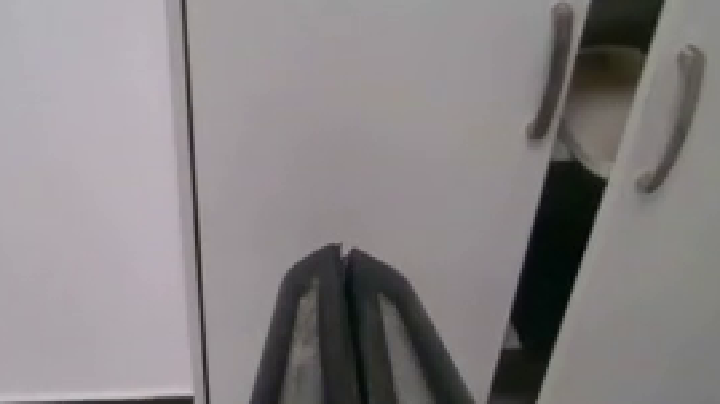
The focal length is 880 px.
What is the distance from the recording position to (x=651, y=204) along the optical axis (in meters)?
0.74

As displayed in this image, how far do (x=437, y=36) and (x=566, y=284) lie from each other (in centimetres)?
42.1

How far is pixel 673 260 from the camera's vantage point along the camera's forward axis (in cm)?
78.5

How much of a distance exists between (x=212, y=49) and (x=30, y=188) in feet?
1.62

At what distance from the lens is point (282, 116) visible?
632 mm

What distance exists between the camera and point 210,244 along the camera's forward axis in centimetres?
68.6

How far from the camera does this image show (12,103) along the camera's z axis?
929mm

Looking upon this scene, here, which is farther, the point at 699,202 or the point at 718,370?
the point at 718,370

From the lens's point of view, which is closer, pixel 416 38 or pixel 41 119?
pixel 416 38

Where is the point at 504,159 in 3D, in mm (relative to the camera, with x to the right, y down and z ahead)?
(107, -31, 692)

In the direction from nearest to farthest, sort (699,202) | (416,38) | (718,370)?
(416,38) → (699,202) → (718,370)

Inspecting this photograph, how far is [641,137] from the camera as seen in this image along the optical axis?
70.2 centimetres

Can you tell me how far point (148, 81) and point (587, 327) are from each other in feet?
1.66

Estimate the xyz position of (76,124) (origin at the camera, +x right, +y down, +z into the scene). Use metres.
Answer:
(-0.314, -0.085, 0.955)

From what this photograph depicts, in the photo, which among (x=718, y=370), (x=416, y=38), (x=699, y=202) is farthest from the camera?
(x=718, y=370)

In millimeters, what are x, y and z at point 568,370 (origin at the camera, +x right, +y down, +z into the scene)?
(197, 163, 849)

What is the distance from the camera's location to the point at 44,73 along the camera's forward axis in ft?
3.00

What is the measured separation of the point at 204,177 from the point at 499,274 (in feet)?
0.88

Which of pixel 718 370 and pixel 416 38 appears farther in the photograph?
pixel 718 370

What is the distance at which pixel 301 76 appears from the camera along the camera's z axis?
0.62m

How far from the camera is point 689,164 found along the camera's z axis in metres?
0.73

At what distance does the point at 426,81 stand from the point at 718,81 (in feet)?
0.72

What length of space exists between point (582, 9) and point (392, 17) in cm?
13.1
